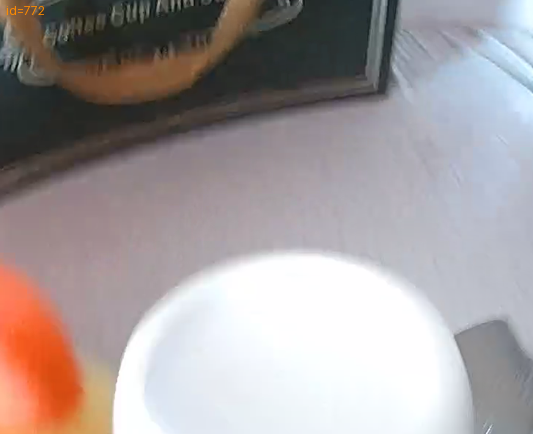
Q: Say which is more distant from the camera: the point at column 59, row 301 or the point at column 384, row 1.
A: That would be the point at column 384, row 1.
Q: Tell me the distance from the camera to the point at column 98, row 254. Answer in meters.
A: About 0.199 meters from the camera.
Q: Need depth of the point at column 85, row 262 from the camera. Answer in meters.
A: It's 0.196 meters away.
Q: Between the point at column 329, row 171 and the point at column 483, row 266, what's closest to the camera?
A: The point at column 483, row 266 is closer to the camera.
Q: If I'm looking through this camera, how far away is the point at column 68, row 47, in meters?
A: It's about 0.192 meters away.
